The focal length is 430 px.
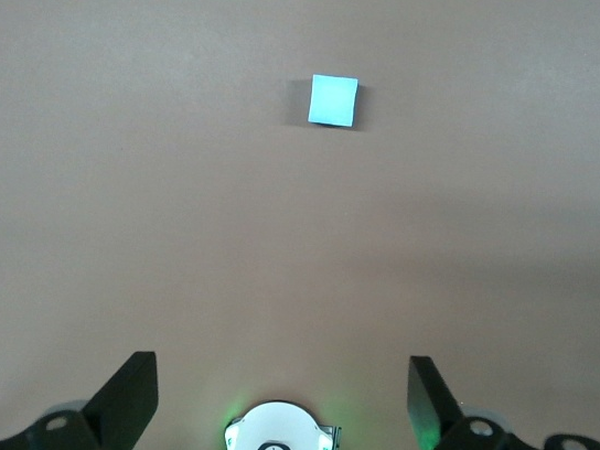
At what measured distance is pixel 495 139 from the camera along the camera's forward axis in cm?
61.4

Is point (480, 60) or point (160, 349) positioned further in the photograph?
point (160, 349)

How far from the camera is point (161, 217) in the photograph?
26.46 inches

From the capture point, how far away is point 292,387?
2.399 ft

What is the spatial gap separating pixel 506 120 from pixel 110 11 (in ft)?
1.929

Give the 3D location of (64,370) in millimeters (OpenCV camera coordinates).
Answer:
(-408, 251, 748)

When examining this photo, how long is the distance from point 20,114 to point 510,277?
792mm

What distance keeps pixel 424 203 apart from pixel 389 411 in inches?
14.41

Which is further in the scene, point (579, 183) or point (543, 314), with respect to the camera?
point (543, 314)

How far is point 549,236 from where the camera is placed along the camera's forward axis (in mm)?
644

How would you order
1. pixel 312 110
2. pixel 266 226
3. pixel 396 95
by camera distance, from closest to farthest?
pixel 312 110
pixel 396 95
pixel 266 226

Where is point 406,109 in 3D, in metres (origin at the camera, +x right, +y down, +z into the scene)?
(0.154, -0.167, 0.612)

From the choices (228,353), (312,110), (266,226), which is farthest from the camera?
(228,353)

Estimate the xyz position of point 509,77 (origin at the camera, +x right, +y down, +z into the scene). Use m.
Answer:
(0.297, -0.209, 0.593)

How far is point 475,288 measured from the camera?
670mm

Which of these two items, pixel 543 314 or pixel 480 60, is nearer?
pixel 480 60

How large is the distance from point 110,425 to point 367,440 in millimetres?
728

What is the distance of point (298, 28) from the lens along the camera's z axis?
1.951 feet

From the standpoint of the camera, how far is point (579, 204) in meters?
0.629

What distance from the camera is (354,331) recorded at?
2.293ft

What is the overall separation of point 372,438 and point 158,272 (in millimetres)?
465

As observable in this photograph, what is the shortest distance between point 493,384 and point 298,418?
0.333m

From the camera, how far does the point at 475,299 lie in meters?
0.674
